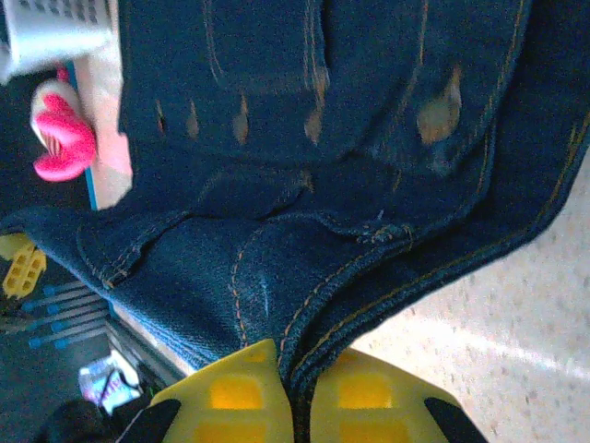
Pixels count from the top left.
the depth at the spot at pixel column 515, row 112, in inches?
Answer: 5.4
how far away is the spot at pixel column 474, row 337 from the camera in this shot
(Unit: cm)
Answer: 16.2
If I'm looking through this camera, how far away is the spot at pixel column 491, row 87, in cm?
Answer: 14.0
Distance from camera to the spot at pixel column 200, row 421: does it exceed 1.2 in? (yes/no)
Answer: Yes
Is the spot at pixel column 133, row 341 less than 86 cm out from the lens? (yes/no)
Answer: Yes
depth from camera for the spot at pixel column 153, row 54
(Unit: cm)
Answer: 34.6
